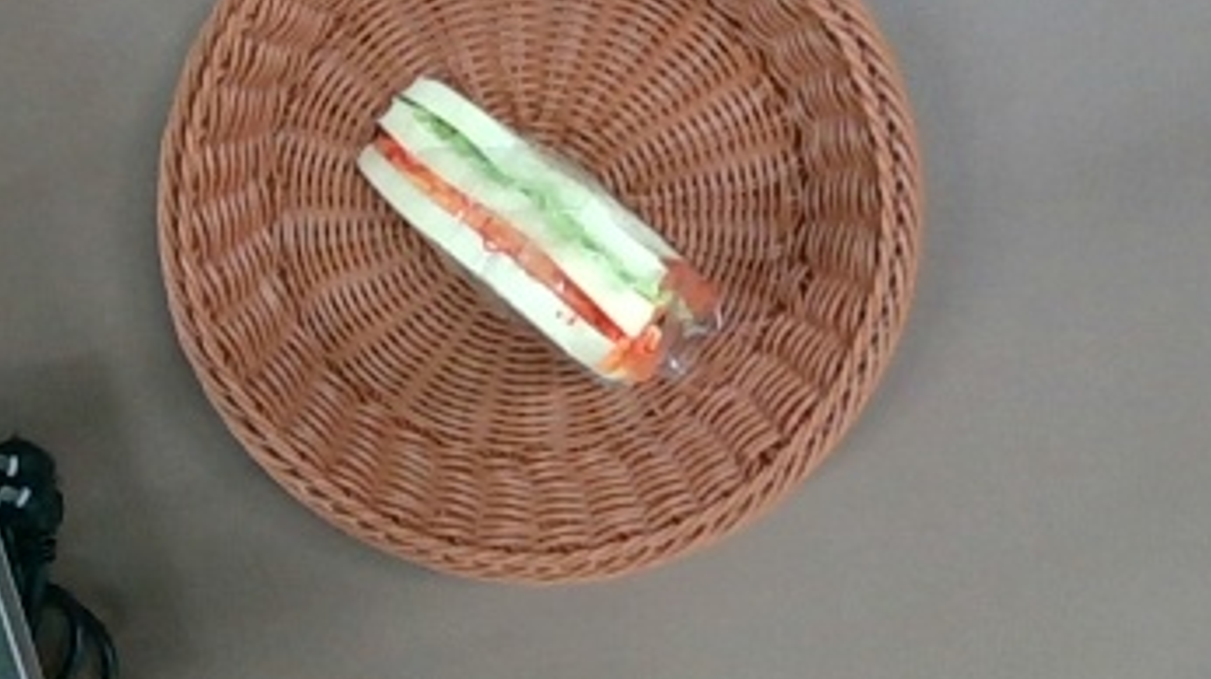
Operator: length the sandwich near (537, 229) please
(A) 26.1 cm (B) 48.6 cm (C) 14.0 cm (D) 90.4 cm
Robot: (C) 14.0 cm
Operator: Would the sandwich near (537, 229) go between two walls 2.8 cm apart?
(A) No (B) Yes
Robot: (A) No
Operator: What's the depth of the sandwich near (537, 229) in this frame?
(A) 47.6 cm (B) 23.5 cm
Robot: (A) 47.6 cm
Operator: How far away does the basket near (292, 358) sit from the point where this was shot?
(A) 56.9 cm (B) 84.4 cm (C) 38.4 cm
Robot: (A) 56.9 cm
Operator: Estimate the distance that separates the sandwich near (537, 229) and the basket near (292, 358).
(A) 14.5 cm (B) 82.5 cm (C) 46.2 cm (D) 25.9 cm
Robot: (A) 14.5 cm
